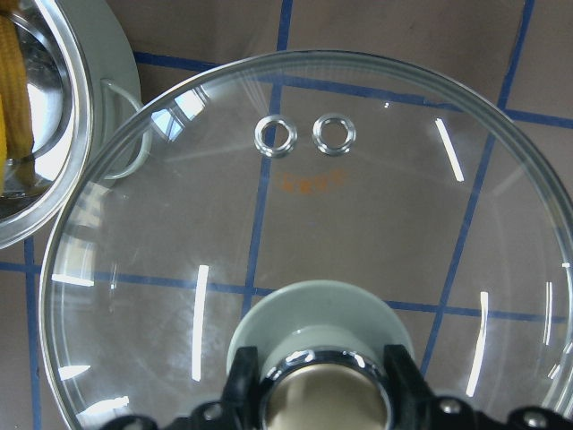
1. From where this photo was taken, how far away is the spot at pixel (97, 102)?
Approximately 28.8cm.
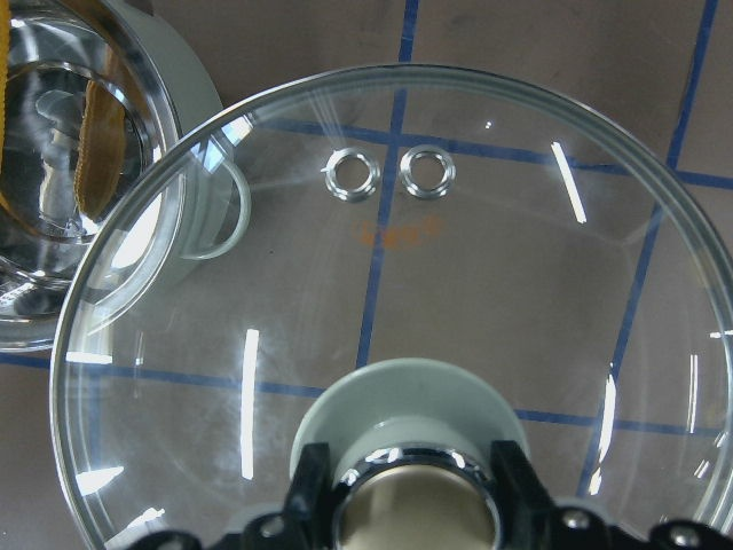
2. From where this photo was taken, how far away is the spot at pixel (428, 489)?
Approximately 12.5cm.
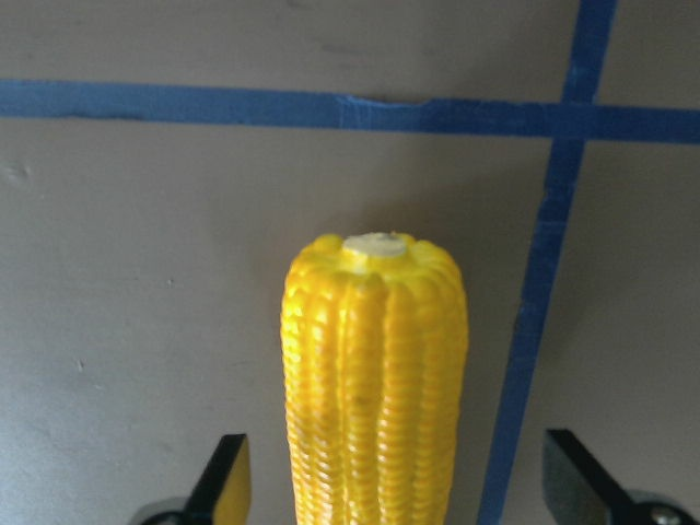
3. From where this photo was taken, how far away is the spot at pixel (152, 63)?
Approximately 13.4cm.
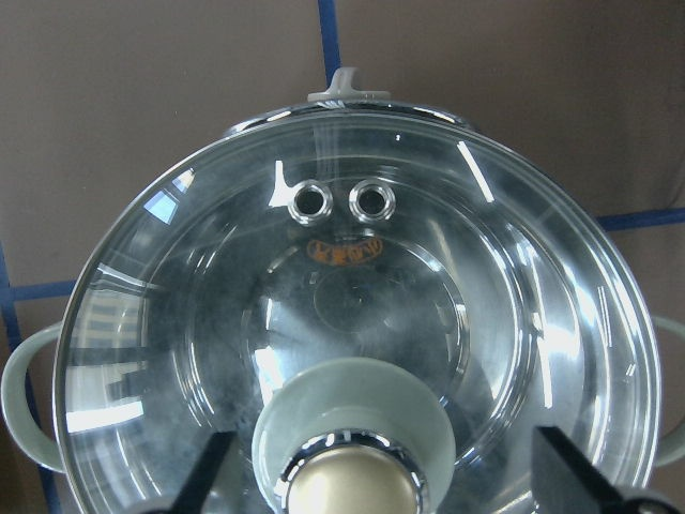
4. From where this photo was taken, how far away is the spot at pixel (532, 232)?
Approximately 19.8cm.
